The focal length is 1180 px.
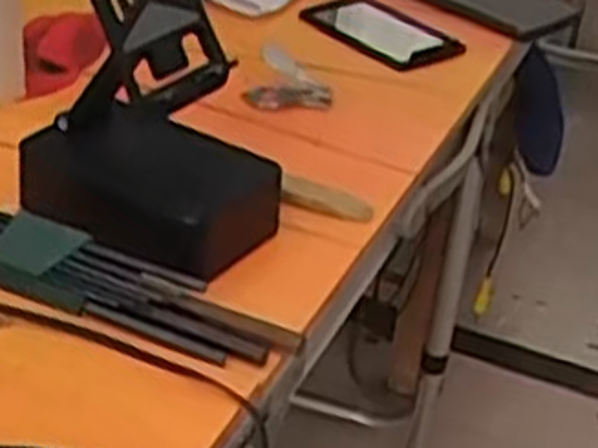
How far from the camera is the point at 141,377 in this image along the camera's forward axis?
1.633 feet

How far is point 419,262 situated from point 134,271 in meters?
0.632

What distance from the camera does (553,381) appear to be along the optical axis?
4.643 feet

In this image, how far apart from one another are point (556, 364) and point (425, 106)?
0.743 m

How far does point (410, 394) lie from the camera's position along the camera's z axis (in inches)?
54.40

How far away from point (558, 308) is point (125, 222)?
100.2 cm

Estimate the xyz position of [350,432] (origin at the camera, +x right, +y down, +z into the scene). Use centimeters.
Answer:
(5.3, 21.9, 124.6)

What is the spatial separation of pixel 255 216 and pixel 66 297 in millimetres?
110

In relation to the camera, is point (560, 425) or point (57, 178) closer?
point (57, 178)

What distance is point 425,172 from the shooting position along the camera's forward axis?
70.9cm

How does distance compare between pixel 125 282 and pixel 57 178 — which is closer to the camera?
pixel 125 282

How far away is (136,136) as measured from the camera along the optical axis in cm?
59.1

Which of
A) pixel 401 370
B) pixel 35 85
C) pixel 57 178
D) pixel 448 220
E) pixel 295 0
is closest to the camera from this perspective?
pixel 57 178

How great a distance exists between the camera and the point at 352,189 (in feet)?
2.125

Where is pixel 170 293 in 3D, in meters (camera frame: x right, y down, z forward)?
(-0.058, 0.031, 0.529)

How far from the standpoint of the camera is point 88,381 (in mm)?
492

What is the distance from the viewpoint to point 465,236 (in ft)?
3.826

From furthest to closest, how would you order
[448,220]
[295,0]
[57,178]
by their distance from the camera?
[448,220] → [295,0] → [57,178]

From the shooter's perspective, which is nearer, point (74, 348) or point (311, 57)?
point (74, 348)

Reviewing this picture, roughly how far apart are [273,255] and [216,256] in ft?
0.099

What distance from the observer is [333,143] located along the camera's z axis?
69.5 cm

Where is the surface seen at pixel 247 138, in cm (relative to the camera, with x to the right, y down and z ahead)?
(-3.1, -5.2, 70.6)

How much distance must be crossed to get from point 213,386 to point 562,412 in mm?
927
